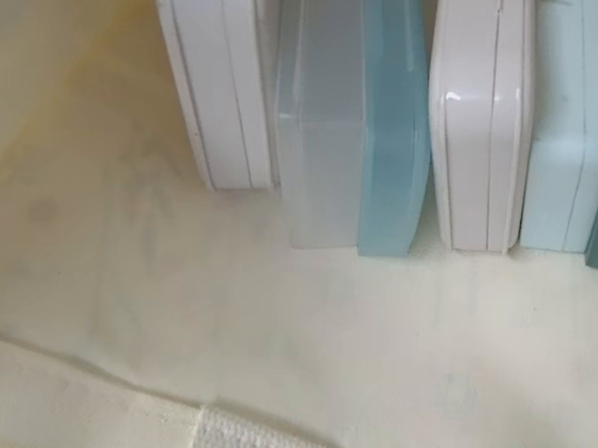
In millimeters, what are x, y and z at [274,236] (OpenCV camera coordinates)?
(-6, 4, 227)

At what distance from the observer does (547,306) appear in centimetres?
19.6

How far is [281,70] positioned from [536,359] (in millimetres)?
120

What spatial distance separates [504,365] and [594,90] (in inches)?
3.51

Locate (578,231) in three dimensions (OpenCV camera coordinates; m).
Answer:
(0.094, 0.003, 0.186)

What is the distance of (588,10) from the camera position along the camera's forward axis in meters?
0.170

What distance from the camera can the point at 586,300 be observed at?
0.630ft

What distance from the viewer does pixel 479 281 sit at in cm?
20.6

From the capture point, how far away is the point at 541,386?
18.6 cm

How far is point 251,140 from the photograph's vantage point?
208 mm

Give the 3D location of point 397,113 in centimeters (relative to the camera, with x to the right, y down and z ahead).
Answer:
(2.9, -3.0, 16.9)

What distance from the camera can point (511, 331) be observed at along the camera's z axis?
0.195 m

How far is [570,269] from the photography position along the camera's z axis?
0.198 m

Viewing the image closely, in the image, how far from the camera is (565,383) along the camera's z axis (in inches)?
7.26

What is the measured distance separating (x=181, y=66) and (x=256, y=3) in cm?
3.0
